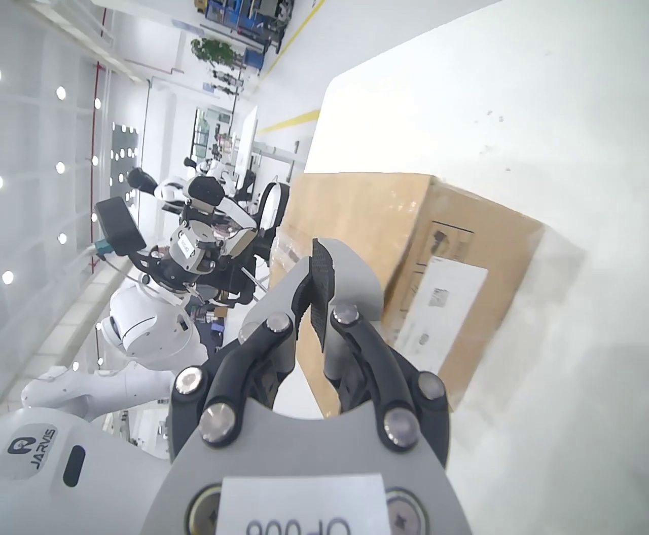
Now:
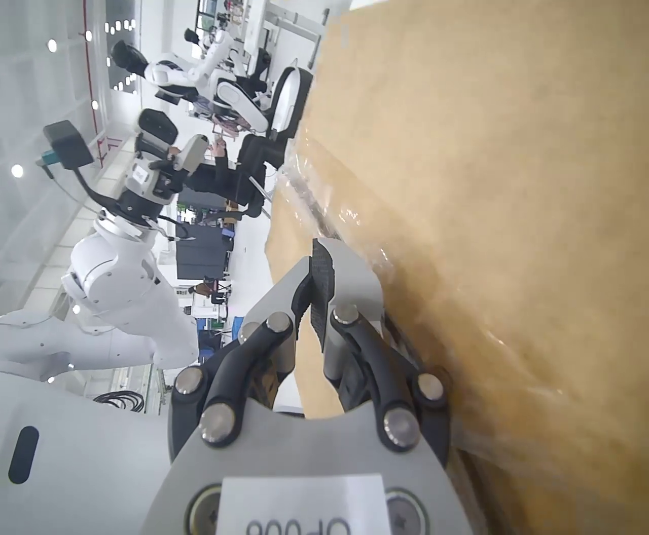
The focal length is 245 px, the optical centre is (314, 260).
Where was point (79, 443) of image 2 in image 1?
[117, 465]
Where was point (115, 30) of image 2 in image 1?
[119, 157]
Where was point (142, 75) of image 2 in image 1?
[151, 193]
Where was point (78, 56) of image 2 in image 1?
[83, 177]
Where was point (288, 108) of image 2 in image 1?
[273, 211]
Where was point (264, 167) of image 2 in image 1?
[254, 259]
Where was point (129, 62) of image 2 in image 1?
[141, 183]
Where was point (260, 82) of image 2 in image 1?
[247, 194]
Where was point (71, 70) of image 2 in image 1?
[75, 188]
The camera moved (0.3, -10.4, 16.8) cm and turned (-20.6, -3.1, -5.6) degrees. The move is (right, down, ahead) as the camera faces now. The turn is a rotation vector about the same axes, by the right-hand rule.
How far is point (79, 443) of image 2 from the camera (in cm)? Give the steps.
Same point in image 1: (117, 465)
Lens distortion: too large to triangulate
Estimated depth ≈ 30.8 cm
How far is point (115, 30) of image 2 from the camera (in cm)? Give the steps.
Same point in image 1: (119, 157)
Lens distortion: too large to triangulate
Estimated depth ≈ 448.7 cm
